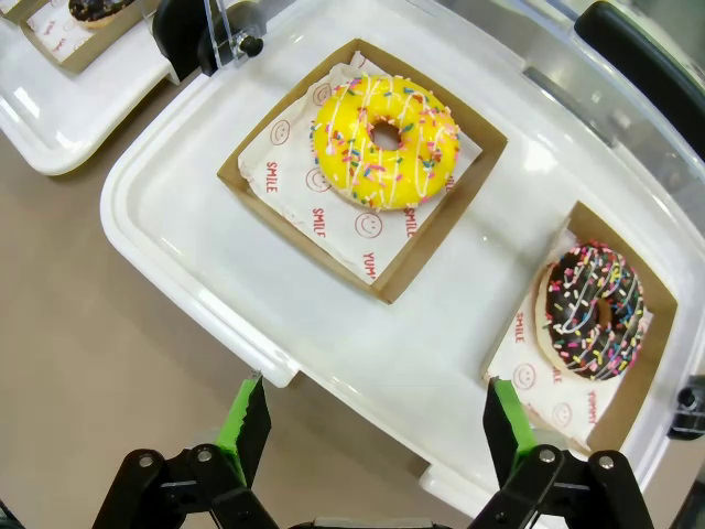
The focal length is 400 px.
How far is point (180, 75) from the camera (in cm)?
25.7
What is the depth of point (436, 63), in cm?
28.6
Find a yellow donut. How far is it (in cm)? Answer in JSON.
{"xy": [382, 179], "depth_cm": 23.1}
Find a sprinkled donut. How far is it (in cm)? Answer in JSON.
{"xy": [590, 325], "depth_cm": 22.1}
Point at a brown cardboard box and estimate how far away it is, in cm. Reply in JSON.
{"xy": [128, 17], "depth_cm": 25.3}
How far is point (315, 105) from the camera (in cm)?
25.7
